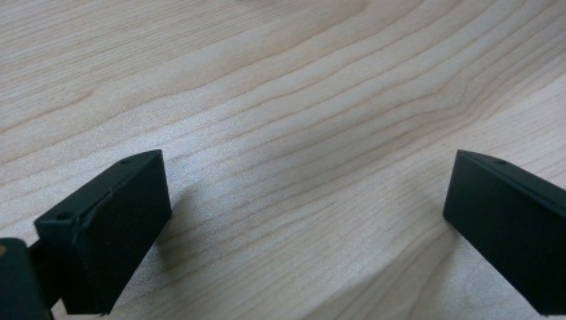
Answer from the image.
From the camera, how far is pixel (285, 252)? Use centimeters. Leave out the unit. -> 10.3
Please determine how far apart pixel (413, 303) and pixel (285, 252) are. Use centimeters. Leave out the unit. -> 4.6
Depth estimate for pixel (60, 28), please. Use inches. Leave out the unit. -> 5.9
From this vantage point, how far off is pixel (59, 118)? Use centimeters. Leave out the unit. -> 12.6
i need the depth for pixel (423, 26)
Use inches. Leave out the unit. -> 6.0
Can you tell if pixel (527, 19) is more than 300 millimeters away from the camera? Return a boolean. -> false
